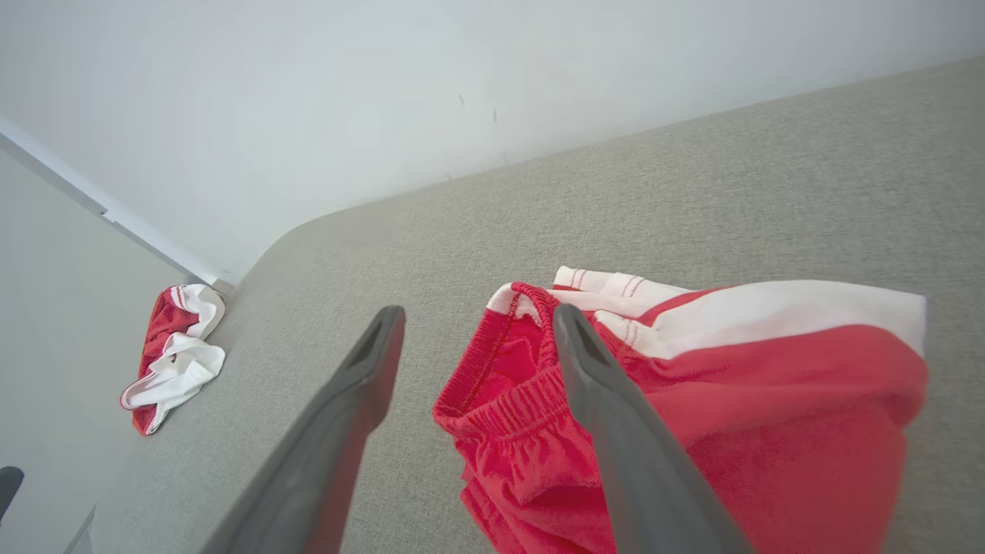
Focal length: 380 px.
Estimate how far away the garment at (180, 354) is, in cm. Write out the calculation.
True size ≈ 18.5 cm
Endpoints: (151, 433), (206, 285)
Size in the image = √((206 − 151)² + (433 − 285)²) = 158 px
Depth = focal length × true size ÷ size in the image = 380 × 18.5 ÷ 158 = 44.5 cm
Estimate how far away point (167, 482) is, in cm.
35.6
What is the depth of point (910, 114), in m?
0.20
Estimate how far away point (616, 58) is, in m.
0.39
